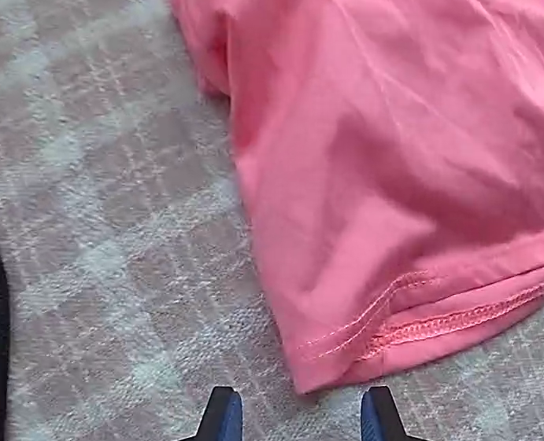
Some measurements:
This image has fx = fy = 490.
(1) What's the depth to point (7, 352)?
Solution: I'd say 12.4 cm.
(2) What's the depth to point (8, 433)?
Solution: I'd say 11.9 cm.
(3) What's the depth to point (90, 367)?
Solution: I'd say 12.8 cm.
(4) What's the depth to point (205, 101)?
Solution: I'd say 15.6 cm.
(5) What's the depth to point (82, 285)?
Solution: I'd say 13.3 cm.
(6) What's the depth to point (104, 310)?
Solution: I'd say 13.3 cm.
